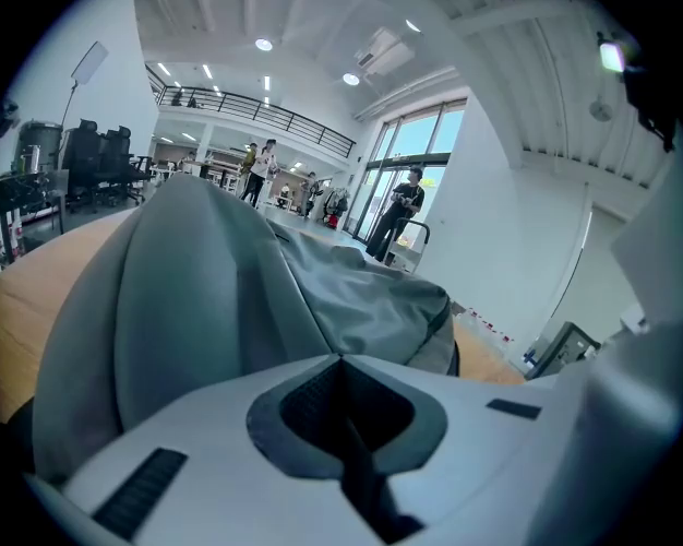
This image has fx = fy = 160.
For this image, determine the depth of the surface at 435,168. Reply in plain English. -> Roughly 9.8 feet.
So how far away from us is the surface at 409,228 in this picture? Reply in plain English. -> 11.4 feet from the camera.
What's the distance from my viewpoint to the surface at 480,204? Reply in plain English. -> Depth: 6.6 feet.
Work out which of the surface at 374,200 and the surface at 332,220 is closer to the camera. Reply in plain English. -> Should be the surface at 374,200.
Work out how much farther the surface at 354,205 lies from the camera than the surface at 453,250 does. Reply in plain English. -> The surface at 354,205 is 10.3 feet farther back.
